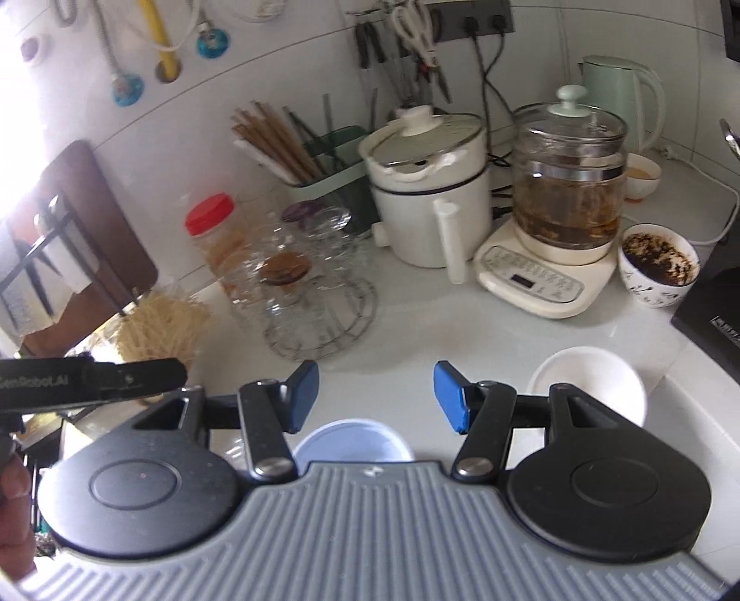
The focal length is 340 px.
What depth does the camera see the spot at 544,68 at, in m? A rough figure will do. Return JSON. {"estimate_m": 0.68}
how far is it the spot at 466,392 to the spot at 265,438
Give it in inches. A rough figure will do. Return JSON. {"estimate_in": 2}
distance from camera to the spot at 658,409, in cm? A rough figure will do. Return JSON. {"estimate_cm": 26}
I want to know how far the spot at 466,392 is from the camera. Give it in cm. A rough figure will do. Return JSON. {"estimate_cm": 10}
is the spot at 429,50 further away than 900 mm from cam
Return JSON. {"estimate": false}
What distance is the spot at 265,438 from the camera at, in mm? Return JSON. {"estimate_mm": 66}
